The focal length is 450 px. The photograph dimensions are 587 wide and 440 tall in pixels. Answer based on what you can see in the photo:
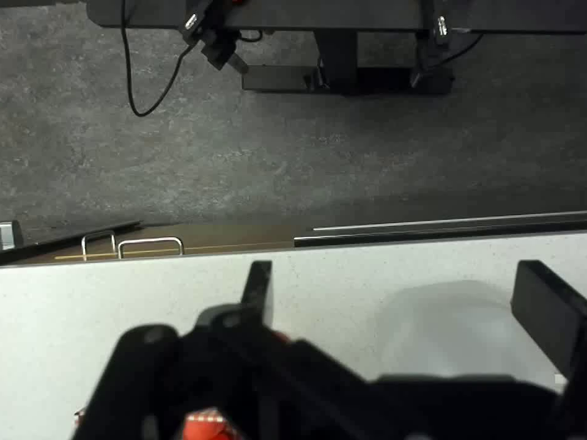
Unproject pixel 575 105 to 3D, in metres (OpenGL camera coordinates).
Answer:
(0.839, 0.341, -1.319)

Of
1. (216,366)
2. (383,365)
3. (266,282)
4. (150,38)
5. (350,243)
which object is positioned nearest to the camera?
(216,366)

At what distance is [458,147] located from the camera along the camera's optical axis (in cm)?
137.3

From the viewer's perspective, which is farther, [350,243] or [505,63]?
[505,63]

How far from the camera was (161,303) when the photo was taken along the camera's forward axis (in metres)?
0.607

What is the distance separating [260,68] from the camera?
54.18 inches

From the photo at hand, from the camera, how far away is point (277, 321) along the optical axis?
23.16 inches

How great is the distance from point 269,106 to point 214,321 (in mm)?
1402

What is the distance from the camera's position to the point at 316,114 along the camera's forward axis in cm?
143.7

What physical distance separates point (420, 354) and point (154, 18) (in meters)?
0.493

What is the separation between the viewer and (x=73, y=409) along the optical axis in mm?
642

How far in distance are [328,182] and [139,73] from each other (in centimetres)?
74.2

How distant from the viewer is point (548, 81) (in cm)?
132.5

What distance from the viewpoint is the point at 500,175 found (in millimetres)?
1360

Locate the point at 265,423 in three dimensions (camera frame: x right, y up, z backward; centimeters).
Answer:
(-0.6, -4.5, -10.0)

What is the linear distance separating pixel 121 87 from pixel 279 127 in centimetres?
57.1

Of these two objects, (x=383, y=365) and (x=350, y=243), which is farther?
(x=350, y=243)

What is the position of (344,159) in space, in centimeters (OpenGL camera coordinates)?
(16.3, 19.4, -143.0)

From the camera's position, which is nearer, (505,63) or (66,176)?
(505,63)

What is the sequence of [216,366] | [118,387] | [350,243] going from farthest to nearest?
[350,243] > [216,366] > [118,387]

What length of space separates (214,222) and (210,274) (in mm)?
906

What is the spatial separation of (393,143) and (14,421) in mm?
1163

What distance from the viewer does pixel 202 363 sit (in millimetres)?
113
